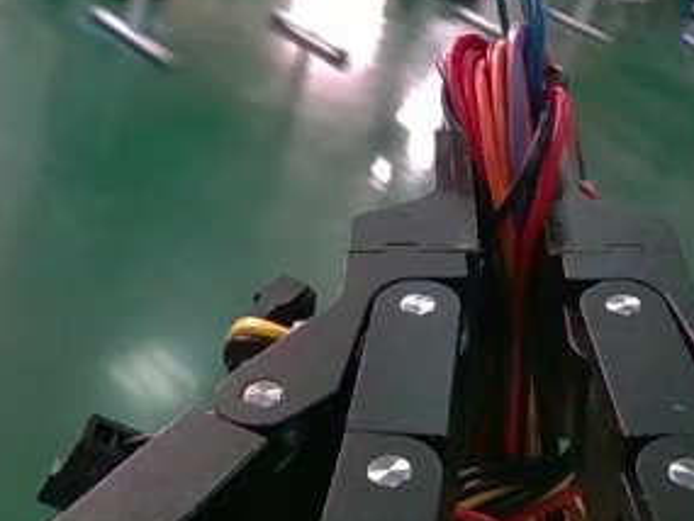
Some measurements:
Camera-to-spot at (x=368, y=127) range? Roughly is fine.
about 12 ft
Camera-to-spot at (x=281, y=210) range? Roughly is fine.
about 10 ft
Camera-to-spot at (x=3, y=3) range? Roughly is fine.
about 13 ft
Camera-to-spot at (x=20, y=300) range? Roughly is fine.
about 8 ft
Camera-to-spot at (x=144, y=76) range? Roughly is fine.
about 12 ft
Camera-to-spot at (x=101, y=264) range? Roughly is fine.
about 8 ft
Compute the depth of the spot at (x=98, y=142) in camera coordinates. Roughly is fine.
about 10 ft
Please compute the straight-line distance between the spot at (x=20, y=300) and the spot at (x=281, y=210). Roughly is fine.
about 3 ft
